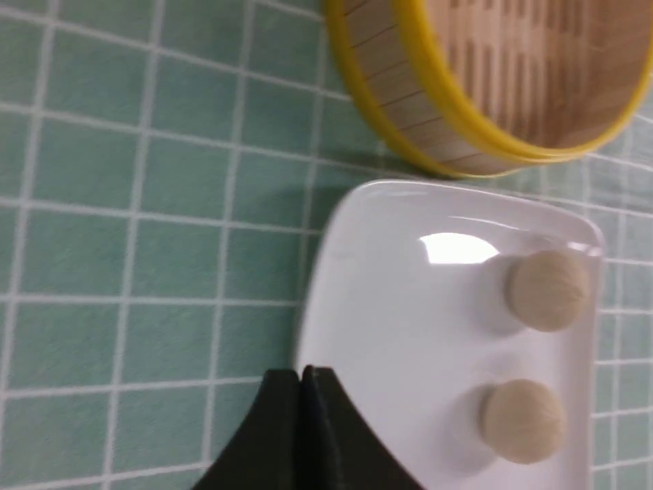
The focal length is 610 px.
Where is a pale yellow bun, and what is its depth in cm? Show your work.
Position in the image: (523, 422)
Opposite edges: (494, 451), (552, 392)
Span in pixels = √((552 - 494)² + (451 - 392)²) = 83 px
Physical span ≈ 5.1 cm
Distance = focal length · physical span / span in pixels = 610 · 5.1 / 83 = 37.5 cm
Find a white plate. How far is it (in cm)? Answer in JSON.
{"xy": [411, 327], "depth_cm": 35.7}
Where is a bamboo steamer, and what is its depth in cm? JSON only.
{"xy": [499, 84], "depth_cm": 36.6}
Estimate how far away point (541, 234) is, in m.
0.413
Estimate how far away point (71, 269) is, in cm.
26.5
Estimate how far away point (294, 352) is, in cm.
31.7
